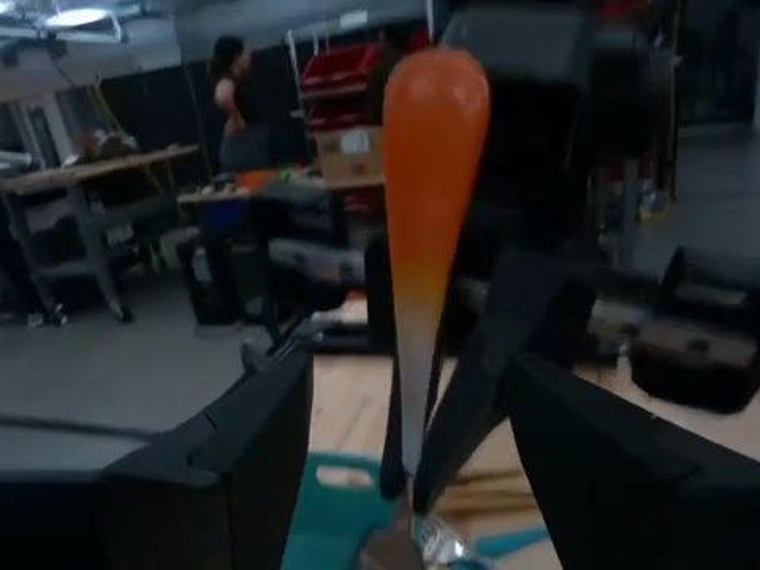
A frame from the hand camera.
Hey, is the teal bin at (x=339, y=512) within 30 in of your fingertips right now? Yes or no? yes
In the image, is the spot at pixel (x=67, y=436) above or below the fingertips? below
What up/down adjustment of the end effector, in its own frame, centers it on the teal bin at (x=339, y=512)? 9.7 in down
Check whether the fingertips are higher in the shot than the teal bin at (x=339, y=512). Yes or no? yes
